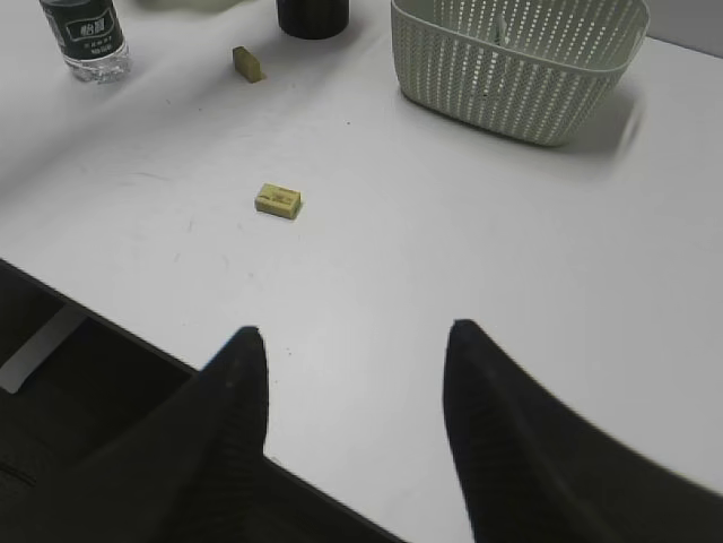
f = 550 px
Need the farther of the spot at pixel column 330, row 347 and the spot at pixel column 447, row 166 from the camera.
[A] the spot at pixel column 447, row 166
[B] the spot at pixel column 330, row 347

A

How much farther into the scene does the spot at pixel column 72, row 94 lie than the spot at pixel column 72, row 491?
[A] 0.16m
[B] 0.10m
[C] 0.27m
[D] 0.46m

D

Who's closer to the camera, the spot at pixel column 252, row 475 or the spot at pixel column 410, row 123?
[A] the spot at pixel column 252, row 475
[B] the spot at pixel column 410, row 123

A

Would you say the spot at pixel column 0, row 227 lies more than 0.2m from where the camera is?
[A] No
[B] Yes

B

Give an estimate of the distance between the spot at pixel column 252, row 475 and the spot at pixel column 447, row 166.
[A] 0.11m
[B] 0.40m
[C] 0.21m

B

